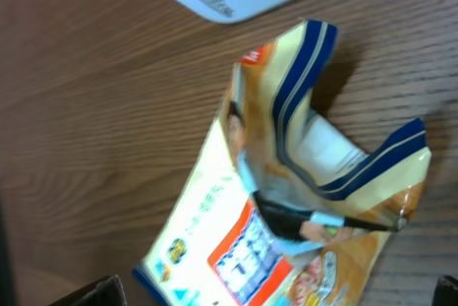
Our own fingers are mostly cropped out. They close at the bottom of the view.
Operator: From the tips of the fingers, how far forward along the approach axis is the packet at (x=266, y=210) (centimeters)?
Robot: 2.4
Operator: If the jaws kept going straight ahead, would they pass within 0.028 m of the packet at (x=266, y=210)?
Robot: yes
